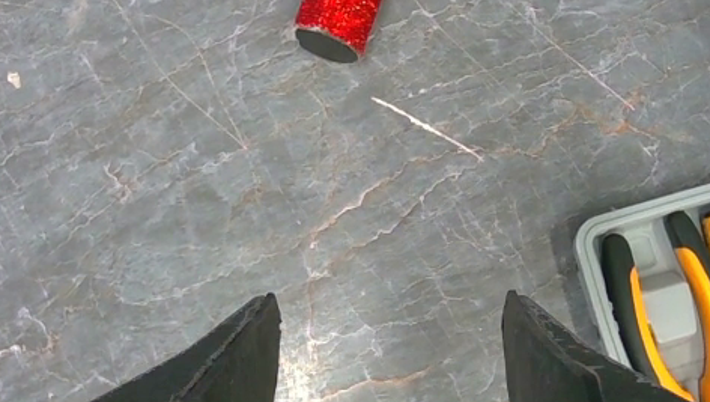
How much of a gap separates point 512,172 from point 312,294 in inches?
4.95

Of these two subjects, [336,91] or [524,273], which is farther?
[336,91]

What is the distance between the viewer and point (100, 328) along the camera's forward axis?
350mm

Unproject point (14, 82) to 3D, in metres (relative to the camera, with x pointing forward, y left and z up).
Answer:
(0.377, 0.188, 0.066)

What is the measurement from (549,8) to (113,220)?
26.7 centimetres

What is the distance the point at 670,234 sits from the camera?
0.324 metres

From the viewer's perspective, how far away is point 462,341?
0.336 metres

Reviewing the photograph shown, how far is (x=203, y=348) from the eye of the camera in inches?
4.28

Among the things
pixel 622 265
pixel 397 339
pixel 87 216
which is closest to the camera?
pixel 622 265

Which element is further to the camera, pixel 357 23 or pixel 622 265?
pixel 357 23

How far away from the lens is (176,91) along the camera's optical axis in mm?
370

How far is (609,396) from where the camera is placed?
0.279ft

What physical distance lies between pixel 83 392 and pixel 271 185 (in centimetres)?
14.5

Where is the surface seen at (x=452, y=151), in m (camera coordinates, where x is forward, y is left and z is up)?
(0.354, -0.053, 0.027)

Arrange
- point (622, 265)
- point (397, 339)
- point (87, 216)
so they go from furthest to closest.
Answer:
point (87, 216) > point (397, 339) > point (622, 265)

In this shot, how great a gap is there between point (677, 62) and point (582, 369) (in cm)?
31.6

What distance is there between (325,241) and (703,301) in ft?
0.639

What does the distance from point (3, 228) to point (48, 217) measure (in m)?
0.025

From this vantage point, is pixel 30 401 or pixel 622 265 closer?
pixel 622 265

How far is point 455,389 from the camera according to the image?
33.2 cm

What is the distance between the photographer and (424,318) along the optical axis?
339 millimetres

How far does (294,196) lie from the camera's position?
0.355m

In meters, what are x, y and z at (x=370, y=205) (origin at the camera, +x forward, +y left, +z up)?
(0.352, -0.009, -0.003)
